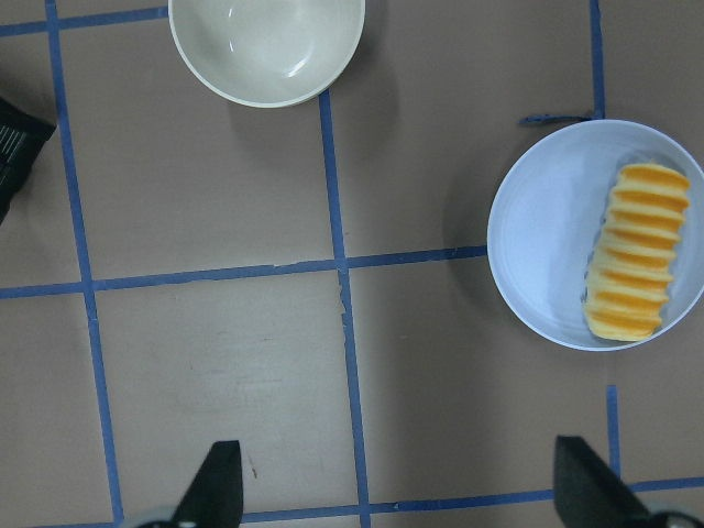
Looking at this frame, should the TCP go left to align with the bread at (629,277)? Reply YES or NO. NO
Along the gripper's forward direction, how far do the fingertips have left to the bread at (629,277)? About 27.8 cm, forward only.
